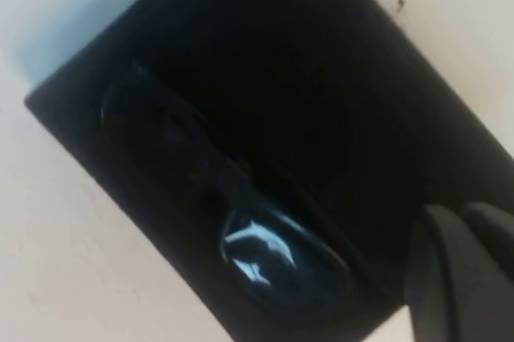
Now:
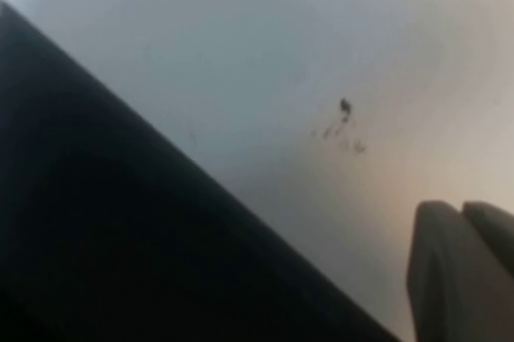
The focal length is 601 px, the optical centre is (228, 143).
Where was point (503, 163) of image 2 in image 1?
[497, 64]
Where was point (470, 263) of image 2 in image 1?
on the gripper
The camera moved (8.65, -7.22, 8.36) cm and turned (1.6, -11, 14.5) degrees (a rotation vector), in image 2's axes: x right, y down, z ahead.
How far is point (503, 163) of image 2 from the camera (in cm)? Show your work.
Match in image 1: (497, 64)
Lens distortion: small
Corrected for the turn = (497, 64) rotated by (-1.6, 11, -14.5) degrees = (616, -14)
Disparity in y = -14 - 163 = -177 px
Pixels from centre = -14 - 143 = -157 px
Depth = (focal length * move down - pixels from centre * move ahead) / disparity = (601 * (-7.22) - (-157) * 8.36) / (-177) = (-4339.22 - (-1312.52)) / (-177) = -3026.7 / (-177) = 17.1 cm
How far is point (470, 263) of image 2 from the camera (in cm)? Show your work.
Match in image 1: it moves with the camera, so can't triangulate
Depth by eye ~ 7.6 cm
